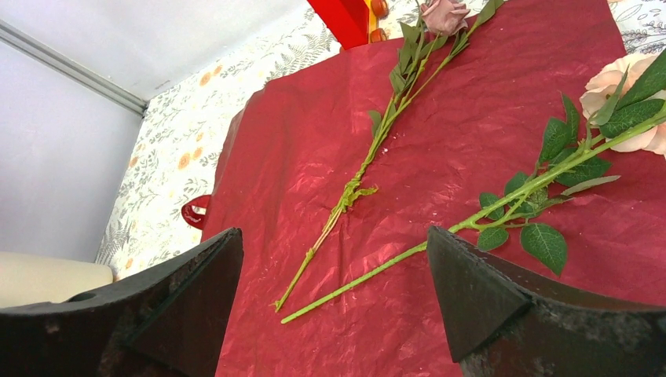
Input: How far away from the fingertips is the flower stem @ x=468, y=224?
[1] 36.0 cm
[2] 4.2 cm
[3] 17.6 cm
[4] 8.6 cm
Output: 3
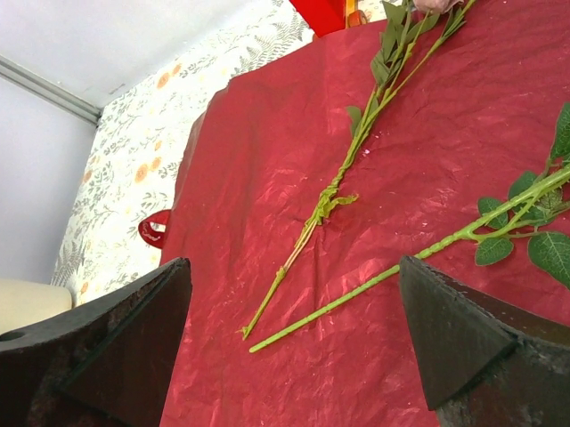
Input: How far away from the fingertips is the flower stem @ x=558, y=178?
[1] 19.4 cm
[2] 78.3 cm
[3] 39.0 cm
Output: 1
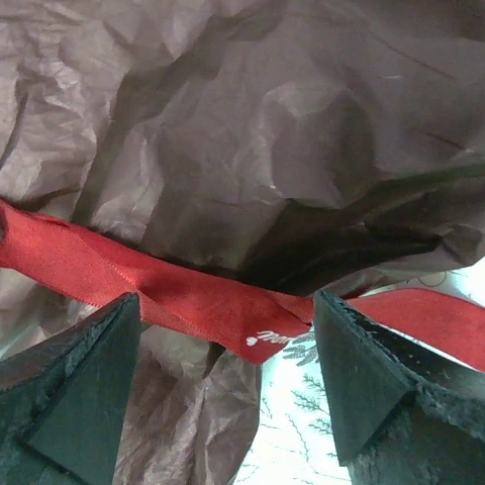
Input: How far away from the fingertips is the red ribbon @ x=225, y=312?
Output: 0.6 cm
